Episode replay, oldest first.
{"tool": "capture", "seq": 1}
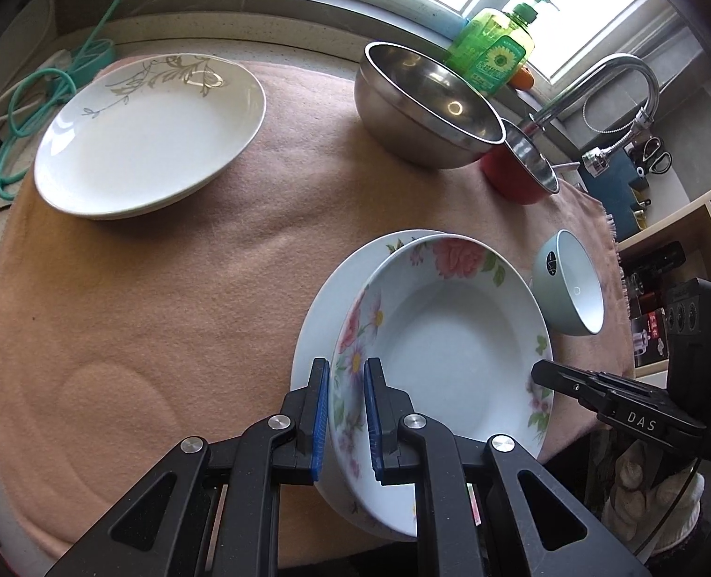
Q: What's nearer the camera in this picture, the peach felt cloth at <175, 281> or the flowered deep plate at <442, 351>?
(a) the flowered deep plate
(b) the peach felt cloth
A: (b)
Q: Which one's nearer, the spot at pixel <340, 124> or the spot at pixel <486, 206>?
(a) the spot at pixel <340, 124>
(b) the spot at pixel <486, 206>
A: (a)
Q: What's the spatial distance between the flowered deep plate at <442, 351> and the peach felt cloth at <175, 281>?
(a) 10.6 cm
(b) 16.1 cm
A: (b)
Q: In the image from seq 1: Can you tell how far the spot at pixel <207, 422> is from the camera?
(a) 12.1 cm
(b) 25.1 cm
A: (a)
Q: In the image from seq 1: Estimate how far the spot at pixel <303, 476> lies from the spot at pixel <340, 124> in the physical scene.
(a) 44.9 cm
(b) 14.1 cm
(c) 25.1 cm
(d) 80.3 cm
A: (c)
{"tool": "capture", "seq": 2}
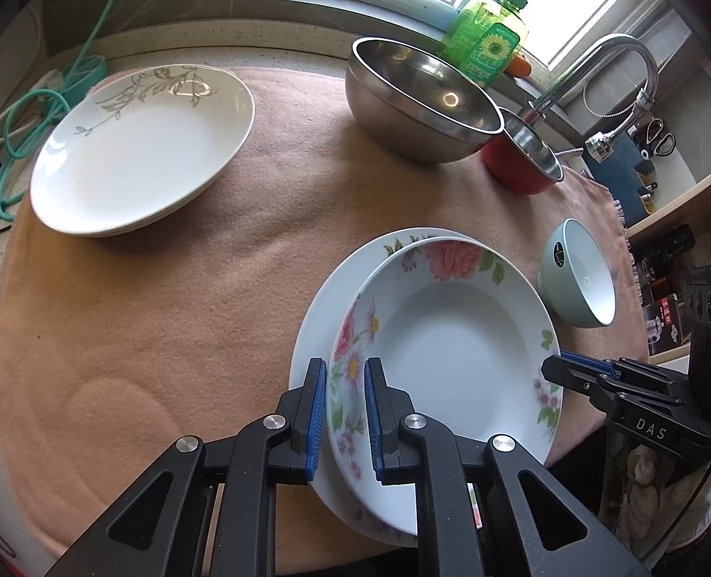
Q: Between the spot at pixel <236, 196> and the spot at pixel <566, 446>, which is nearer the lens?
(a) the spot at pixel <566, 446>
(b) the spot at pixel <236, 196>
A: (b)
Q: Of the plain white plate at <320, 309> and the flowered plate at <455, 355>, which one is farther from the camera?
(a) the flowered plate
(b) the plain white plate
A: (a)
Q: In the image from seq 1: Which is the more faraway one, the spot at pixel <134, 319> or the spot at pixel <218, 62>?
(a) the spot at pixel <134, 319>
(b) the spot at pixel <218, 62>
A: (b)
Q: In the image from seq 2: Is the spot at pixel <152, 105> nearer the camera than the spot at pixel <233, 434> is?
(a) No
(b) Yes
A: (a)
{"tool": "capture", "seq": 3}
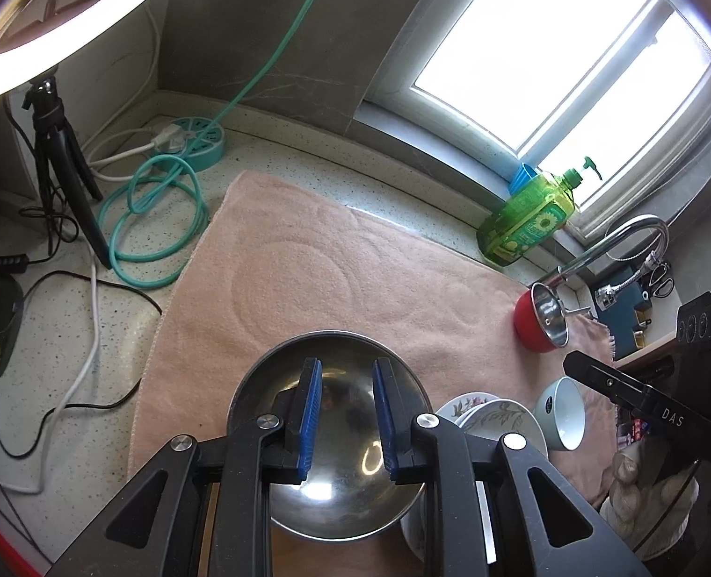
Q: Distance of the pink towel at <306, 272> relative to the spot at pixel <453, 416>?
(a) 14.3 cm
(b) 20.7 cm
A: (b)
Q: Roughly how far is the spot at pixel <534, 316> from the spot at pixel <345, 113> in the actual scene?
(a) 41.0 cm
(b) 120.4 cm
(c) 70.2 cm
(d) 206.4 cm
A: (a)
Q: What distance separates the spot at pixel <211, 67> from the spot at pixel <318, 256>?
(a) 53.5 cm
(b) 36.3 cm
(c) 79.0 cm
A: (b)
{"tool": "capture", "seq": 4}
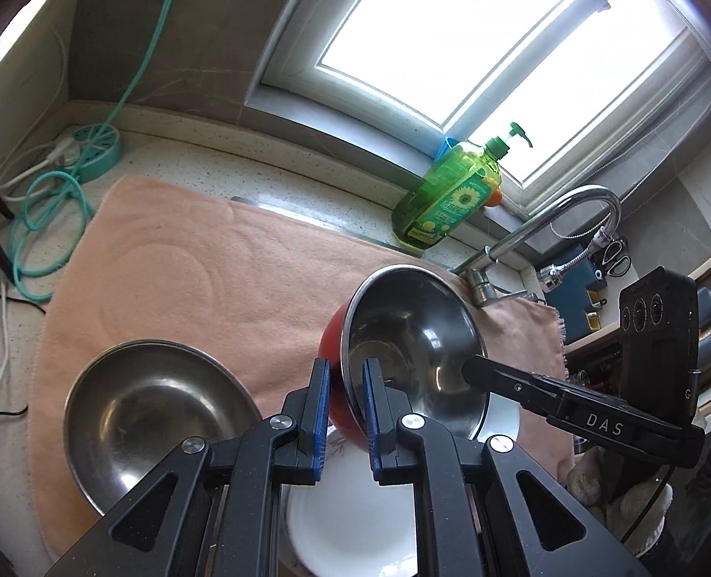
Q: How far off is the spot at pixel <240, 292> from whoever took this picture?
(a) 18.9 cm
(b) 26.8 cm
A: (b)
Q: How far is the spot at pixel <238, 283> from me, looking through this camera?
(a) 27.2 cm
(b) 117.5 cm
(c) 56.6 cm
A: (a)
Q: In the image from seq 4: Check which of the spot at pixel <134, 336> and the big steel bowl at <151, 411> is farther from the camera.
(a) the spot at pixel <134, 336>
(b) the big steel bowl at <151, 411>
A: (a)
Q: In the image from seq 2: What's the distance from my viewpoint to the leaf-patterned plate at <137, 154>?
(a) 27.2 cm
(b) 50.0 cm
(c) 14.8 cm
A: (c)
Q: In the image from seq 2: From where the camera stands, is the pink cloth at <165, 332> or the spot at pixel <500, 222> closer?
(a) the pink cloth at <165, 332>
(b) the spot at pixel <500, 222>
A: (a)
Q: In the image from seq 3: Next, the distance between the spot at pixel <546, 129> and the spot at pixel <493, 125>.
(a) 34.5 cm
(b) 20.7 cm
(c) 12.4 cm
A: (c)
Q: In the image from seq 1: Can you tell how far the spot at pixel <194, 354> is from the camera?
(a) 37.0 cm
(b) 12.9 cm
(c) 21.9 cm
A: (b)
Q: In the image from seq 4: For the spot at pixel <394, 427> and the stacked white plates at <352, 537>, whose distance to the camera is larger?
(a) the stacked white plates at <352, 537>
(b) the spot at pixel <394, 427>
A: (a)
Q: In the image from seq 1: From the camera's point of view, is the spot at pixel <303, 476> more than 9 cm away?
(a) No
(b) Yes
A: (a)
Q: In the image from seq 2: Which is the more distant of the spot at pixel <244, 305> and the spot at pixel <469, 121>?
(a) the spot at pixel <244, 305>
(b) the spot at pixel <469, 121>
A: (b)
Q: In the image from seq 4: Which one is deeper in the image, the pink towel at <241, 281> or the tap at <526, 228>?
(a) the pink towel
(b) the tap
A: (b)
